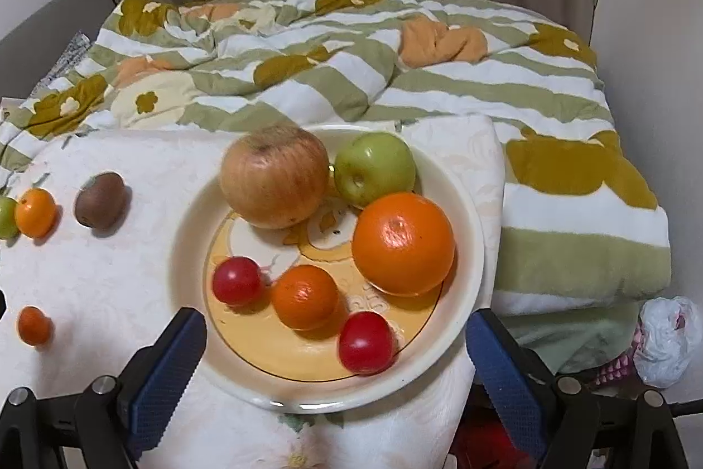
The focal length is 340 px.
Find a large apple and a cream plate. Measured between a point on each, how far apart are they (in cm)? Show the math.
Large apple: at (377, 164), depth ≈ 20.4 cm
Cream plate: at (210, 233), depth ≈ 24.3 cm
Offset in the image plane ≈ 12.5 cm
Depth offset = 24.3 - 20.4 = 3.9 cm
Straight-line distance = √(offset in the image plane² + depth offset²) = √(12.5² + 3.9²) = 13.1 cm
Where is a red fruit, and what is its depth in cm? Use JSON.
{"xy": [367, 344], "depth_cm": 16.2}
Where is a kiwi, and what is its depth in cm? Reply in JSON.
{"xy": [101, 200], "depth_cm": 26.2}
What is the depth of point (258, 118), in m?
0.534
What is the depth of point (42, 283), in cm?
25.7
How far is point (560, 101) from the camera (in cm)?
53.0
